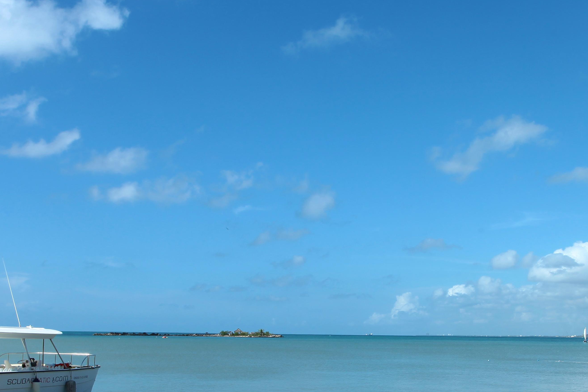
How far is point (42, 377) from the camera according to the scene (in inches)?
850

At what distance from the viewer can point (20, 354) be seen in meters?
24.6

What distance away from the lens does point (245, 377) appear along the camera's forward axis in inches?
1537

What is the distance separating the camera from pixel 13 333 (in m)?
20.1

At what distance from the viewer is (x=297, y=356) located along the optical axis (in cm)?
7265

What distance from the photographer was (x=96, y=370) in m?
24.0

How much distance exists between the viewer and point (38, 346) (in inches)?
2810

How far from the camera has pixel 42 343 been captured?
24.6 metres
